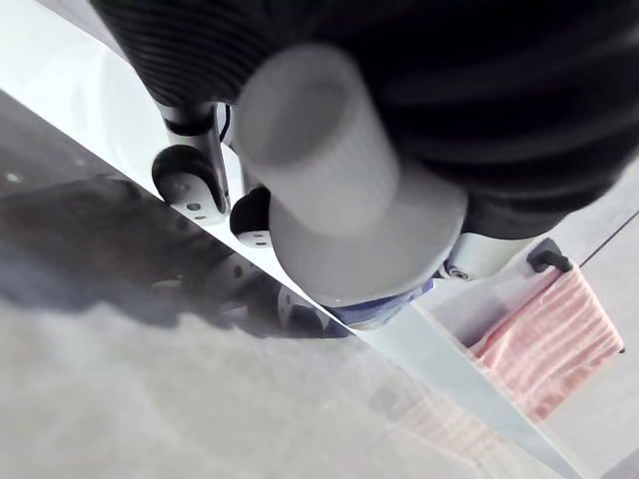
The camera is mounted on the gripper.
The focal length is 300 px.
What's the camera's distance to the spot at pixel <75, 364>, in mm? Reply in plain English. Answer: 129 millimeters.
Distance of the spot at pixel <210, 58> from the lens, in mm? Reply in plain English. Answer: Its depth is about 69 millimeters.
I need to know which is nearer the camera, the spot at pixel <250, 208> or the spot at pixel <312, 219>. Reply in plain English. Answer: I'd say the spot at pixel <312, 219>.
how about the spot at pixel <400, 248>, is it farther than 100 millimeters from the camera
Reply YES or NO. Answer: NO
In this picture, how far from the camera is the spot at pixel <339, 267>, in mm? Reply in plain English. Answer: The depth is 67 millimeters.
